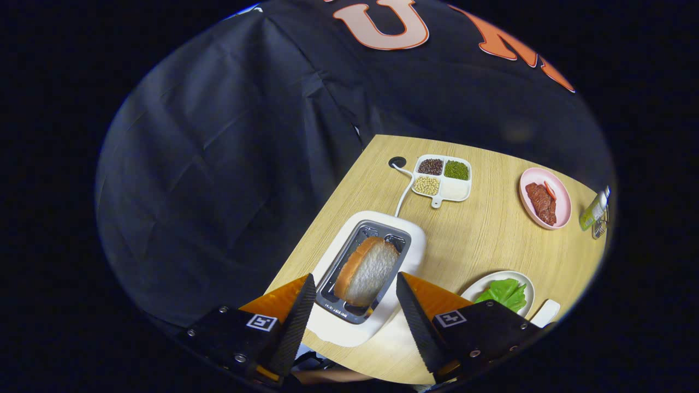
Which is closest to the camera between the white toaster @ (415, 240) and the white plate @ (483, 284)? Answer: the white toaster
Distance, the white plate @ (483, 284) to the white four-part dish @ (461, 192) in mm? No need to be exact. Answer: 251 millimeters
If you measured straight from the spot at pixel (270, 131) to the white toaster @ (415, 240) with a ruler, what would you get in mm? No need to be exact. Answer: 741 millimeters
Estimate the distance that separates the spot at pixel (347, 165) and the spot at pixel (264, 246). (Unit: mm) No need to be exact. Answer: 673 millimeters
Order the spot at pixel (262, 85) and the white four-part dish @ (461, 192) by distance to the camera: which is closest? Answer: the white four-part dish @ (461, 192)
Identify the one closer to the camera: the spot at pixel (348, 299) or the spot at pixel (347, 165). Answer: the spot at pixel (348, 299)
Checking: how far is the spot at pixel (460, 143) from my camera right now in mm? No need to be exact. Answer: 594 millimeters
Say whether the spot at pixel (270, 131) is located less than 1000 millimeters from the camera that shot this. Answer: yes
